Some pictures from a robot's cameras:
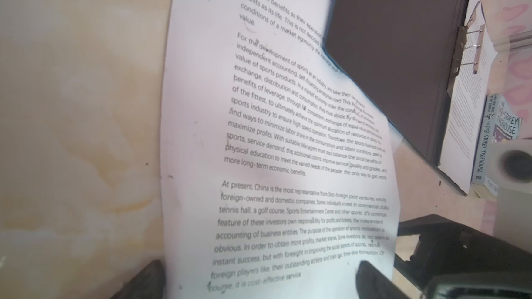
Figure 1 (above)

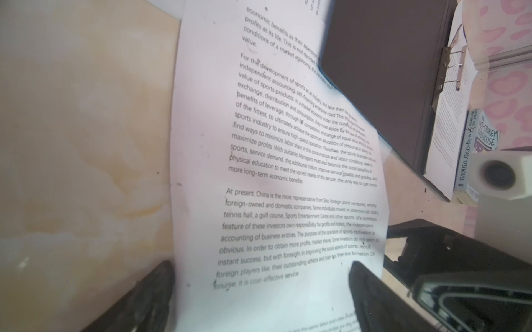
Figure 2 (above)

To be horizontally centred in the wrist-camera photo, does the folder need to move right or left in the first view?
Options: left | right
left
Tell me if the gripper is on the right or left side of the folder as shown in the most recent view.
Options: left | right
left
